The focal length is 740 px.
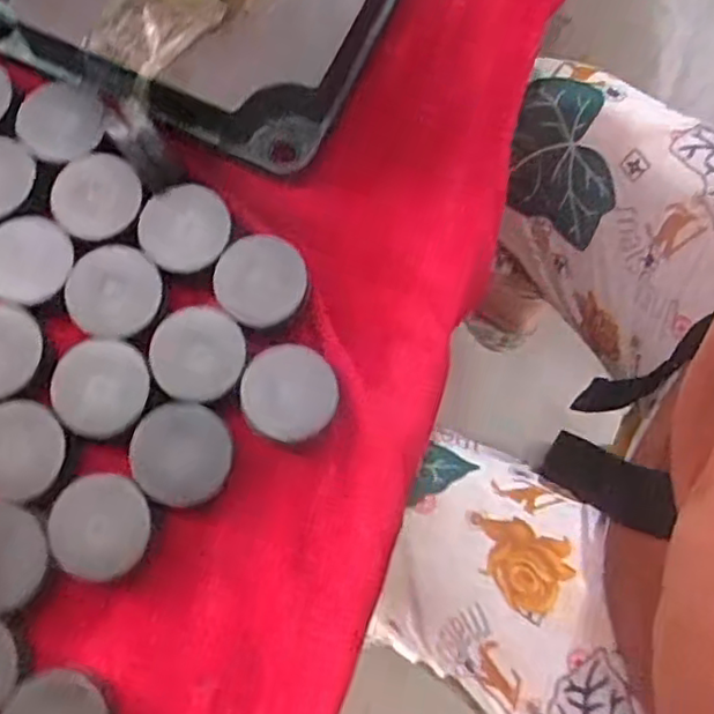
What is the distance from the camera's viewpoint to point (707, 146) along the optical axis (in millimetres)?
440

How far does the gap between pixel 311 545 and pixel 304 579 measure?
11mm

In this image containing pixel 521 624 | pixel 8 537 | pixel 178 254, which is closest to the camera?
pixel 8 537

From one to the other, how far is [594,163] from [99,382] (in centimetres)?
32.5

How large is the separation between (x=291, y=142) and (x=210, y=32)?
0.048 metres

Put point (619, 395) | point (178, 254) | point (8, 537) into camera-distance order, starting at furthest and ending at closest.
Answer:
point (619, 395)
point (178, 254)
point (8, 537)

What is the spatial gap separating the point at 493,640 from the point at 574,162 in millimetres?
279

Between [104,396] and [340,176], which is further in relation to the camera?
[340,176]

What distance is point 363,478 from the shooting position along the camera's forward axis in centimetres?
25.8

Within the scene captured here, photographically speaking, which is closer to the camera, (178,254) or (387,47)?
(178,254)

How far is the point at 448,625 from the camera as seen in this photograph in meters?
0.385

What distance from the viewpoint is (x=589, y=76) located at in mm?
459

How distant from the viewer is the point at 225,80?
27.1cm

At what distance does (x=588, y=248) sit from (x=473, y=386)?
0.636m

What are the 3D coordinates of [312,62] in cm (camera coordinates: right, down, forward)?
(-1.7, -11.1, 28.1)

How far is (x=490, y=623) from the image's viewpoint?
1.243ft

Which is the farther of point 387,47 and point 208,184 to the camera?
point 387,47

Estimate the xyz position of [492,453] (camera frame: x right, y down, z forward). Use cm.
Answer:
(8.3, 5.9, 45.0)

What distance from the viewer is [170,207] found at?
26.4cm

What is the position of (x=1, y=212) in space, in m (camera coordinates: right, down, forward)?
(-0.127, -0.052, 0.265)

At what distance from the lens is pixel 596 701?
1.200ft

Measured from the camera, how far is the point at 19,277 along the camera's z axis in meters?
0.258

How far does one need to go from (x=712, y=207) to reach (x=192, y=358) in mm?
329
